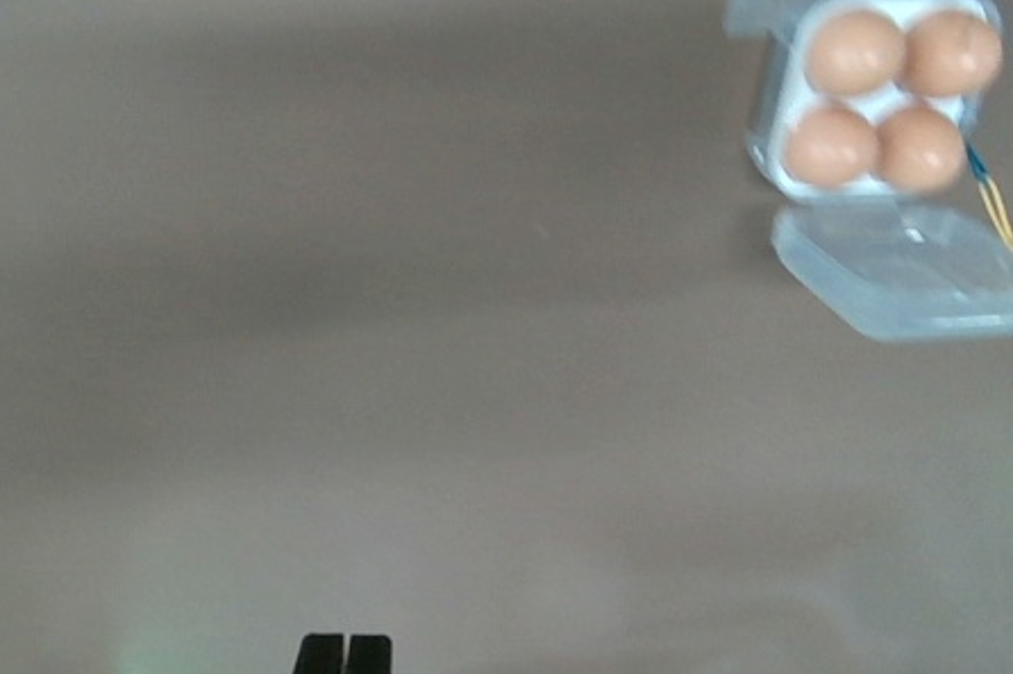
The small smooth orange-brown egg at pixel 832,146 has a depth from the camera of 423 mm.
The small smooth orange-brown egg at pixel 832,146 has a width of 43 mm.
